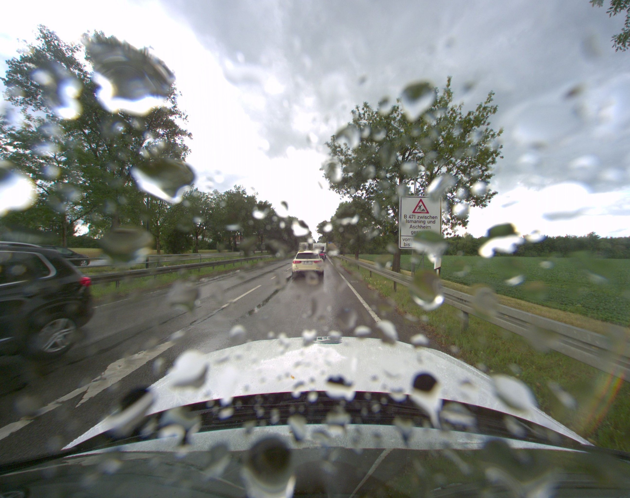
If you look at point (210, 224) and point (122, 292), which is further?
point (210, 224)

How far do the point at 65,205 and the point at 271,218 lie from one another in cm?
3850

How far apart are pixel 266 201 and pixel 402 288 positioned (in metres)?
52.8

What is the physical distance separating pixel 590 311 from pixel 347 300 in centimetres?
1161

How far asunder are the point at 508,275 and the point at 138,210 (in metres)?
46.2

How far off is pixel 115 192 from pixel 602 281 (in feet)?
148

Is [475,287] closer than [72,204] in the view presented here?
Yes

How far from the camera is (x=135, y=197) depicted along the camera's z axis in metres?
30.9

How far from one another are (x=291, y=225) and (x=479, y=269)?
146ft

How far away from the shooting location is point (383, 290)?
747 centimetres

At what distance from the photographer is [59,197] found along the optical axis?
1978 cm

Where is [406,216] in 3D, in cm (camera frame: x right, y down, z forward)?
(416, -145, 1119)

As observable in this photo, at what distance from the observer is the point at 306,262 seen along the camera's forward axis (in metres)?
12.9

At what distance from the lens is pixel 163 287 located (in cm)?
1002

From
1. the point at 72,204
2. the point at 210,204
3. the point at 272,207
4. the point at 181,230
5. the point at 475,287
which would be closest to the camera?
the point at 475,287

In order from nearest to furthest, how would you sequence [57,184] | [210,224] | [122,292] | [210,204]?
1. [122,292]
2. [57,184]
3. [210,224]
4. [210,204]

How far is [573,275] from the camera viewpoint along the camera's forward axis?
24.4 metres

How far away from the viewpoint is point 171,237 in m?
41.3

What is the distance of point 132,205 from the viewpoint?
29361mm

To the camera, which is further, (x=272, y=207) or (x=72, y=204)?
(x=272, y=207)

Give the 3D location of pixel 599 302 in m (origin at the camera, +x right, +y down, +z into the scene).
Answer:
(13.72, 2.66, 11.55)

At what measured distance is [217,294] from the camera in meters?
8.09

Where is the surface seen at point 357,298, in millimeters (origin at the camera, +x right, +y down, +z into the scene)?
(1138, 1487, 7036)
